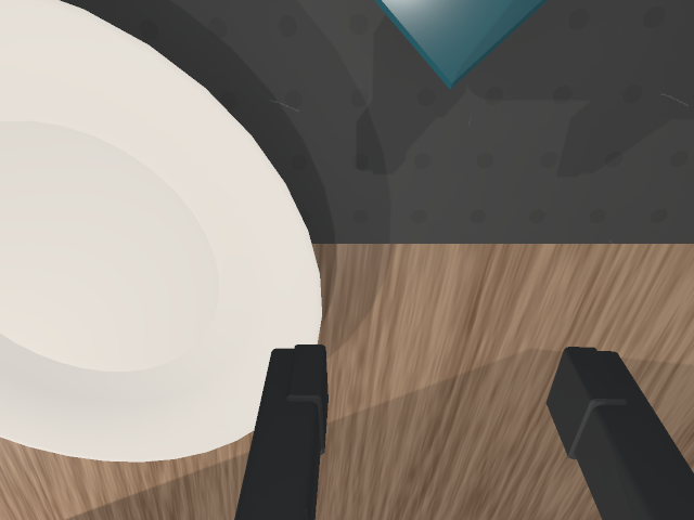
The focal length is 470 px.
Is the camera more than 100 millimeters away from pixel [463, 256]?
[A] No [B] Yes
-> B
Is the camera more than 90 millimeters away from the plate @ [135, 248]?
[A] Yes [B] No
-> A
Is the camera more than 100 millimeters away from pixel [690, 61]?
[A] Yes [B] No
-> A
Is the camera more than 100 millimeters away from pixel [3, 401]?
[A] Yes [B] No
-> A
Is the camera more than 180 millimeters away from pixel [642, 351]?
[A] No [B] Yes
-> B
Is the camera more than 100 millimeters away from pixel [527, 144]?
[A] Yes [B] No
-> A
